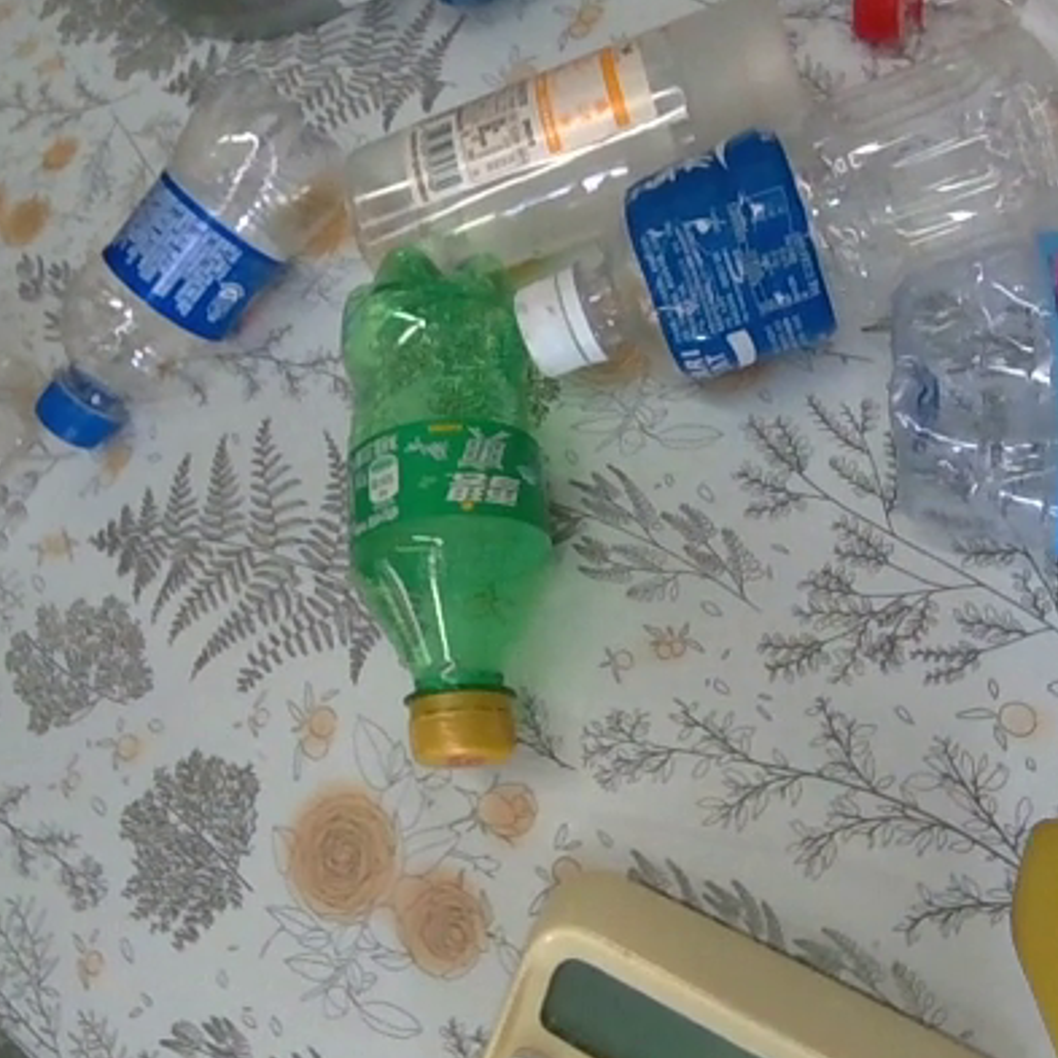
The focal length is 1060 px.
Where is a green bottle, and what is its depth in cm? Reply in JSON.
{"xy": [448, 477], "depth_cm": 29.7}
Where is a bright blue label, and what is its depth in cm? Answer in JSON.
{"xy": [722, 238], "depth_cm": 29.0}
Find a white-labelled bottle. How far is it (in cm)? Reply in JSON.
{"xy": [512, 176], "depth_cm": 33.7}
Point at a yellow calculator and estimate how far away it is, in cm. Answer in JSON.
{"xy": [650, 1016], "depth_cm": 26.2}
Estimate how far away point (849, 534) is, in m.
0.308
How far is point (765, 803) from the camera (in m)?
0.291
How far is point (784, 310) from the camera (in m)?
0.295
